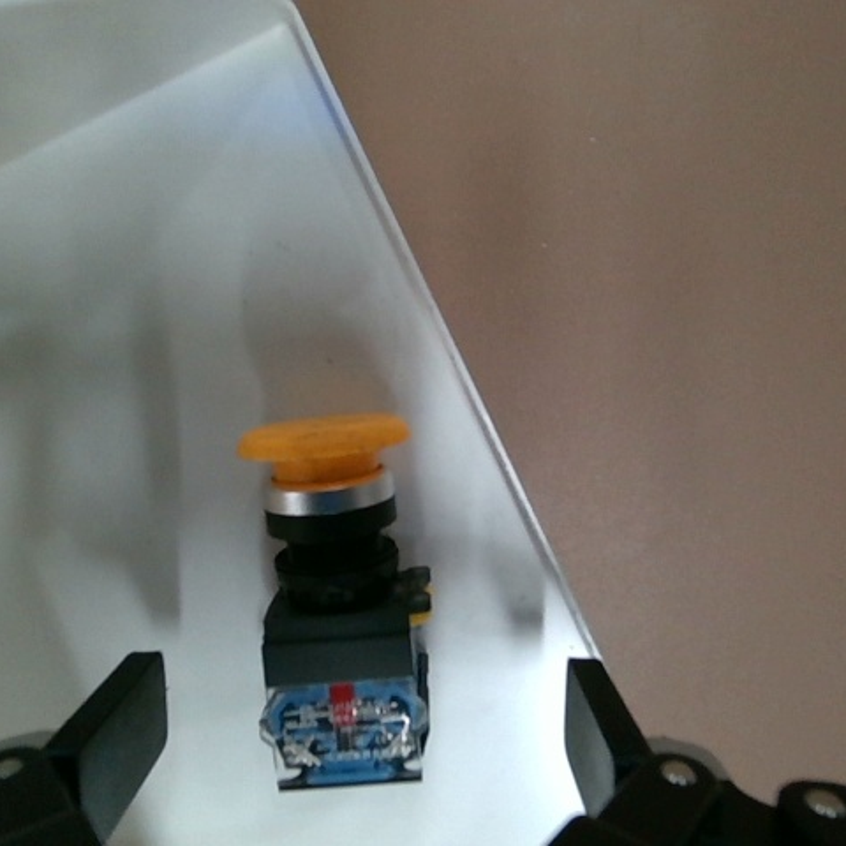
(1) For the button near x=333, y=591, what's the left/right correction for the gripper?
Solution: Left by 0.007 metres.
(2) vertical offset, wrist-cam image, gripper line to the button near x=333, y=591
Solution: Up by 0.025 metres.
